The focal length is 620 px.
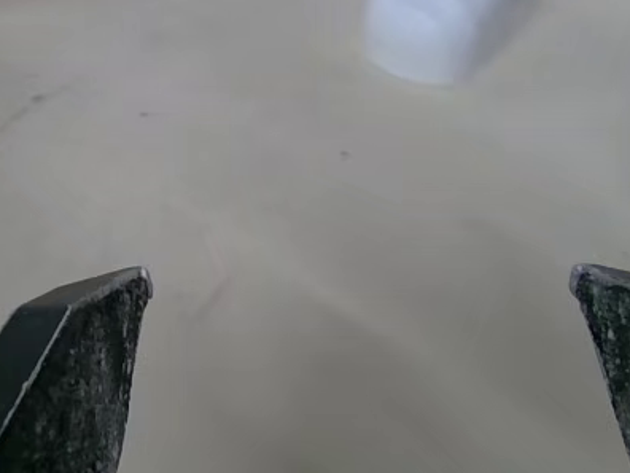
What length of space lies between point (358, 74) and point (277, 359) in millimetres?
107

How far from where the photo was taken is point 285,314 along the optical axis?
14.1cm

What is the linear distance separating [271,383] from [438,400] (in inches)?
1.33

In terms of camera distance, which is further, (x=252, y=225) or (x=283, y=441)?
(x=252, y=225)

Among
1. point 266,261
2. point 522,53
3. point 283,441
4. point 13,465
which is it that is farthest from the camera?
point 522,53

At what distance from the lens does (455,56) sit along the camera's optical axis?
0.207 m

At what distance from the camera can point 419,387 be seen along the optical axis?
4.97 inches

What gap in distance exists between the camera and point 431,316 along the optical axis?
0.139m

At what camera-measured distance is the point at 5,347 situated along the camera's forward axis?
66 millimetres

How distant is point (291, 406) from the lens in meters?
0.123

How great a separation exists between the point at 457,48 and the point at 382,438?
141 mm

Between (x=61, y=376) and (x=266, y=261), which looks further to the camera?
(x=266, y=261)

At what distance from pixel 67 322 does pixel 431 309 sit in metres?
0.089

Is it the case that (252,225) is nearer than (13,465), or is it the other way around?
(13,465)

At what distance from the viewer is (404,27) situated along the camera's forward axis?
21.8 cm

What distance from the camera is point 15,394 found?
0.060 meters

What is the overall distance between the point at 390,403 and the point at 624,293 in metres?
0.053

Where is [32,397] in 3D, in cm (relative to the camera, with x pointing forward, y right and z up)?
(6.2, -2.9, -1.6)

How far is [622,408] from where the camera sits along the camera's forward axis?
3.40 inches

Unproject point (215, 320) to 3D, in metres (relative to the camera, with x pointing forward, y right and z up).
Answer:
(0.139, -0.023, -0.019)

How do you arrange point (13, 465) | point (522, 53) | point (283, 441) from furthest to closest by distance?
1. point (522, 53)
2. point (283, 441)
3. point (13, 465)

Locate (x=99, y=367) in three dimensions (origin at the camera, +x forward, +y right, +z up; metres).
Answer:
(0.079, -0.028, -0.017)
